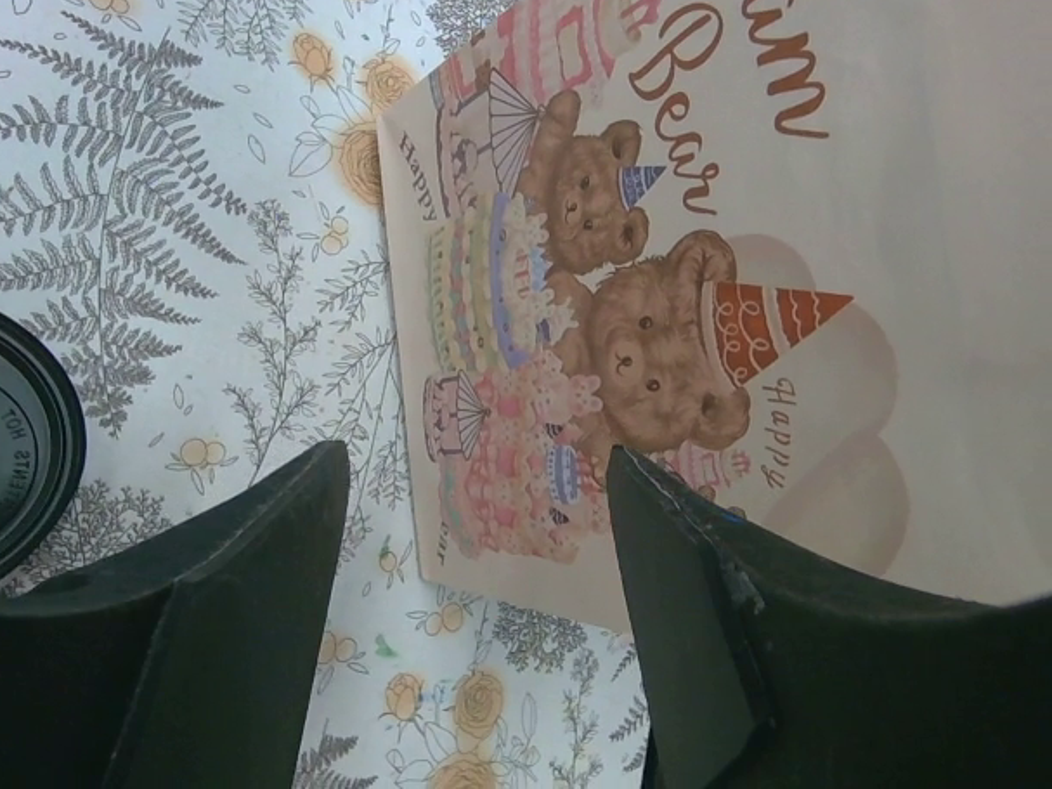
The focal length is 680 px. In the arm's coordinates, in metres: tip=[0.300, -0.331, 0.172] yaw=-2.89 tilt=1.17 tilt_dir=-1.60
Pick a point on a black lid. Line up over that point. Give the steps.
Black lid: pixel (14, 423)
Going straight down, the gripper lands at: (274, 486)
Gap right in the image ≈ -0.090 m
Gap up in the image ≈ 0.016 m
Image right, in the arm's axes = (cos(yaw), sin(yaw)) = (cos(-2.89), sin(-2.89)) = (-0.969, -0.249)
Image up, in the arm's axes = (-sin(yaw), cos(yaw)) = (0.249, -0.969)
Move = gap right × image right + gap up × image up = -0.090 × (-0.969, -0.249) + 0.016 × (0.249, -0.969) = (0.091, 0.007) m
Target = tip + move = (0.300, -0.331) + (0.091, 0.007) = (0.391, -0.324) m
Distance to move = √(0.091² + 0.007²) = 0.091 m
Already lined up (within 0.02 m)? 0.091 ≥ 0.02, so no
